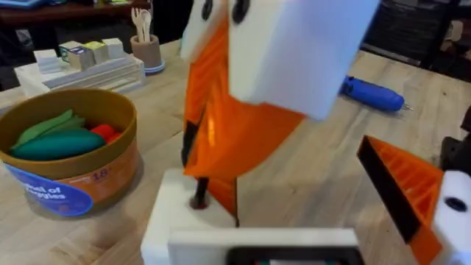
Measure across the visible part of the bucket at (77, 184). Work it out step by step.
Physical size ~ 15.3 cm
Opposite edges: (66, 90), (71, 215)
Apparent size = sqrt((71 - 66)**2 + (215 - 90)**2) = 125 px
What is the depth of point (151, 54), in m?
0.580
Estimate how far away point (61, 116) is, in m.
0.329
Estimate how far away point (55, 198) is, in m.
0.273
